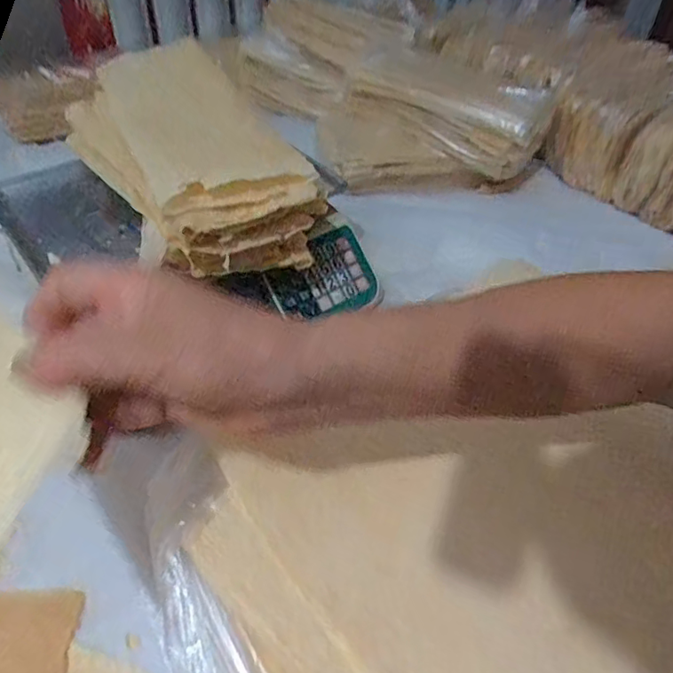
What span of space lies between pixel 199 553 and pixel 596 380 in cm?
24.0

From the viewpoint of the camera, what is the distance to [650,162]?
78.1cm

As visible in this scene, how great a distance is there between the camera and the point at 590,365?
0.903ft

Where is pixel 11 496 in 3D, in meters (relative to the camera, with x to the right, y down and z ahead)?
(-0.120, 0.059, 0.203)

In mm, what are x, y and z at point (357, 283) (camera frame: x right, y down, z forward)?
(24, -60, 623)

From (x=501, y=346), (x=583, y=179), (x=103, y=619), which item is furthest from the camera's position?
(x=583, y=179)

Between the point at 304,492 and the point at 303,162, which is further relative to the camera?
the point at 303,162

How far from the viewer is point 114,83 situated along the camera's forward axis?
596mm

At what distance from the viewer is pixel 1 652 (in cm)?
38.7

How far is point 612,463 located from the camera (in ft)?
1.30

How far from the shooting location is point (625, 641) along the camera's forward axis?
326 millimetres

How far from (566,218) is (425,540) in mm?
639

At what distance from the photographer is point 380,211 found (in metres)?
0.77

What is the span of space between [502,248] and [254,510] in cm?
59.6

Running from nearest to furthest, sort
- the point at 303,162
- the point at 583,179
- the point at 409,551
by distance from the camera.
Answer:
1. the point at 409,551
2. the point at 303,162
3. the point at 583,179

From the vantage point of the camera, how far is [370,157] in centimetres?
81.8

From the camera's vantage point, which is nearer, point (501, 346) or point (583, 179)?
point (501, 346)

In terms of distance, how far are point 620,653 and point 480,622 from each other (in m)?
0.08

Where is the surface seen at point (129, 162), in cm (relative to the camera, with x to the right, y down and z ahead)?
(-19.5, -16.4, 51.8)

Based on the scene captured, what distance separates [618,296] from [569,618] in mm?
198

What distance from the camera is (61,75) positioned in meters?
0.91

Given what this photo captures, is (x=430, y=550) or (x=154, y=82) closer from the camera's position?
(x=430, y=550)

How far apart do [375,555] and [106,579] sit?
0.23m
